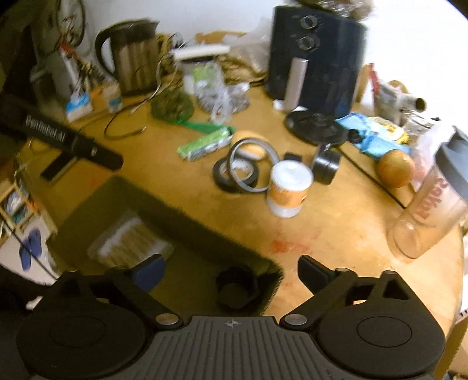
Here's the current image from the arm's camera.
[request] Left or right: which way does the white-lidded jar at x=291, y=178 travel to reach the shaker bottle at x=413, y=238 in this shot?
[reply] right
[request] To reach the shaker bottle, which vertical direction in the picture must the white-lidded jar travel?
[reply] down
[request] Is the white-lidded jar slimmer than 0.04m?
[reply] no
